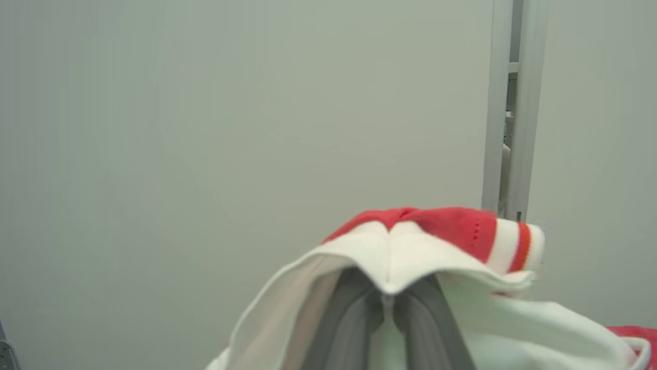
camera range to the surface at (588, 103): 0.485 m
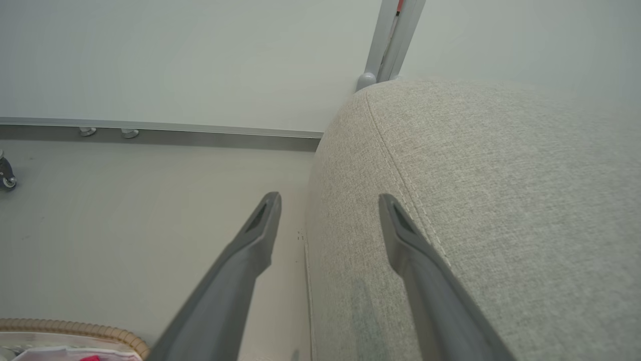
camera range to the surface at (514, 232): 0.119 m
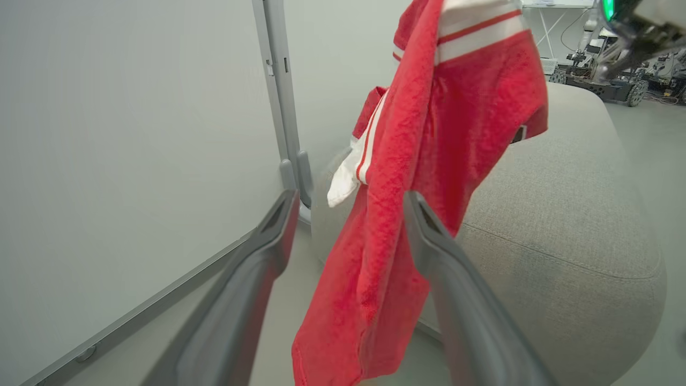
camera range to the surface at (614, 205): 0.343 m
